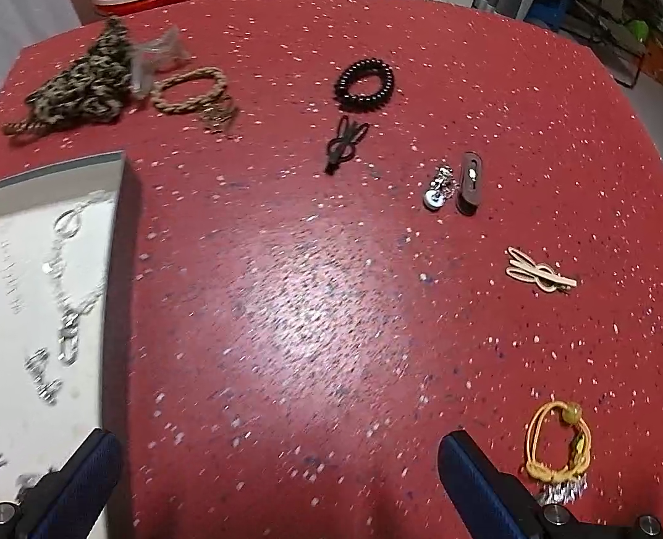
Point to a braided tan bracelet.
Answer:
(192, 91)

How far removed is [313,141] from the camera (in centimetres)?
25.4

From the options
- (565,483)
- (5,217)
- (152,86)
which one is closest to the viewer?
(565,483)

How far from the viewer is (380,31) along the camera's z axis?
325mm

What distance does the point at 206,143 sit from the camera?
247 mm

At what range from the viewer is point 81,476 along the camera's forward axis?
0.069 meters

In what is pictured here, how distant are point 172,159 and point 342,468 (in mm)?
221

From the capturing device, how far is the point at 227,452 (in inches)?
6.88

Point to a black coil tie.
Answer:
[365, 84]

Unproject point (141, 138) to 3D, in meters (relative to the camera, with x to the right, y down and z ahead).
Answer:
(-0.134, -0.101, 0.246)

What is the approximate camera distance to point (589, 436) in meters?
0.188

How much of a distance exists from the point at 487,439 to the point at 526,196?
174 millimetres

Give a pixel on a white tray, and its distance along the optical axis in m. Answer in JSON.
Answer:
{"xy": [118, 246], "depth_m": 0.186}

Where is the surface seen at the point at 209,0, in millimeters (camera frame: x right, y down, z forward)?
(-118, -303, 333)

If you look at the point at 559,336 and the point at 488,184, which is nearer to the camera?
the point at 559,336

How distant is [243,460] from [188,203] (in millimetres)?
156

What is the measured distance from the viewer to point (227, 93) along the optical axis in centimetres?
26.8

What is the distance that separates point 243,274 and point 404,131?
158 mm

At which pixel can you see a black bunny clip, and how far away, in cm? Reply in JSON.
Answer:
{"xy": [344, 143], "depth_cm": 25.2}

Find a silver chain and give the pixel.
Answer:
(71, 278)

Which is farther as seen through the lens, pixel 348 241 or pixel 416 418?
pixel 348 241

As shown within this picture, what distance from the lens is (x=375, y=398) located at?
0.635ft

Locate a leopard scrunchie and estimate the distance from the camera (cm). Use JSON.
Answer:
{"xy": [80, 86], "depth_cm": 22.4}
